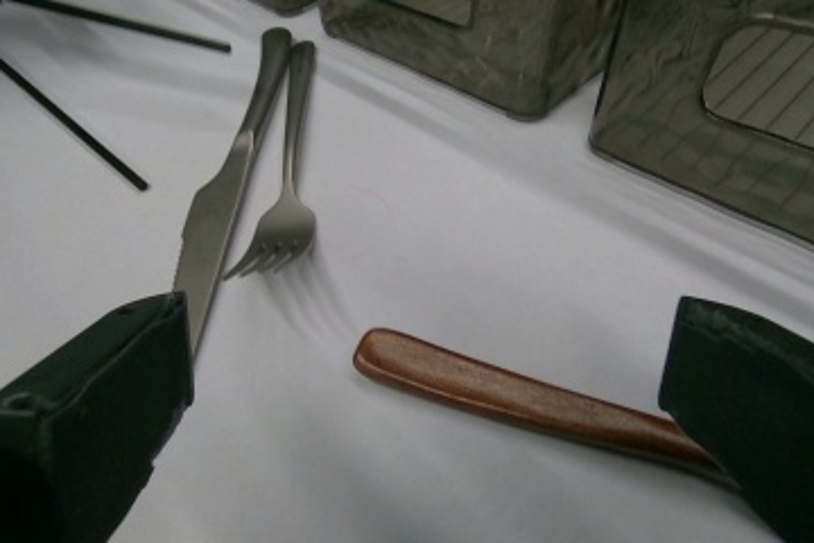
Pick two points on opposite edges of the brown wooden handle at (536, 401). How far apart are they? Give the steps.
Real size ≈ 1.2 cm
Edge pixels: (528, 426), (542, 383)
Size in pixels = √((542 - 528)² + (426 - 383)²) = 45 px
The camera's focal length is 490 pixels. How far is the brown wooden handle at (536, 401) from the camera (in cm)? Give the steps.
Distance = focal length × real size / size in pixels = 490 × 1.2 / 45 = 13.1 cm
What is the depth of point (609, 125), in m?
0.184
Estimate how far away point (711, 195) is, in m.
0.170
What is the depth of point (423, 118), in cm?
22.2
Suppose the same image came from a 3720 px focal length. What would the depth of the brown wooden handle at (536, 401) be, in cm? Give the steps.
Distance = focal length × real size / size in pixels = 3720 × 1.2 / 45 = 99.2 cm
